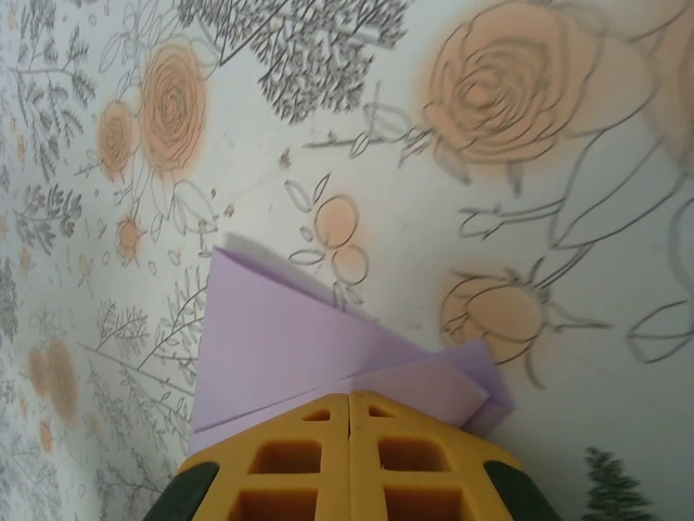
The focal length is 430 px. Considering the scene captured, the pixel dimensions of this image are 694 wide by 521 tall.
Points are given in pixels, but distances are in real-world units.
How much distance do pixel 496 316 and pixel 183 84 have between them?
0.370 feet

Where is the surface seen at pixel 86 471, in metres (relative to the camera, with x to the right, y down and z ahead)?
(-0.132, 0.107, 0.213)

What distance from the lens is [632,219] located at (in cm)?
6.0

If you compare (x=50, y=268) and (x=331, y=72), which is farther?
(x=50, y=268)

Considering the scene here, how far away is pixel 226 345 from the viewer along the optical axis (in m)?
0.124

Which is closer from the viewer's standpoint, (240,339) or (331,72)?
(331,72)

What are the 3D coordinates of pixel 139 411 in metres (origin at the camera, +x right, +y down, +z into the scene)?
(-0.083, 0.060, 0.168)

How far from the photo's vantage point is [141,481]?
17.3cm

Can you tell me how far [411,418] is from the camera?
0.078 meters

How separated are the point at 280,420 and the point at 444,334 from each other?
3.4cm

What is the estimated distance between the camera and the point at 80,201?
0.616 ft

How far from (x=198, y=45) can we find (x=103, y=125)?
0.070 m

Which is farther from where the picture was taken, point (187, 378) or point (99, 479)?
point (99, 479)

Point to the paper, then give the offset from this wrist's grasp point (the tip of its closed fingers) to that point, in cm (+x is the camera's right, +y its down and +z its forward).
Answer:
(293, 346), offset (-1.4, -1.3, 1.2)

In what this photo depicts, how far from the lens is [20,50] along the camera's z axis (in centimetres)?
22.3

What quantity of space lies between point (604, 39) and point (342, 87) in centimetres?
4.9

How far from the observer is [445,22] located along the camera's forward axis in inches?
2.97

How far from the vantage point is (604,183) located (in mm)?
62
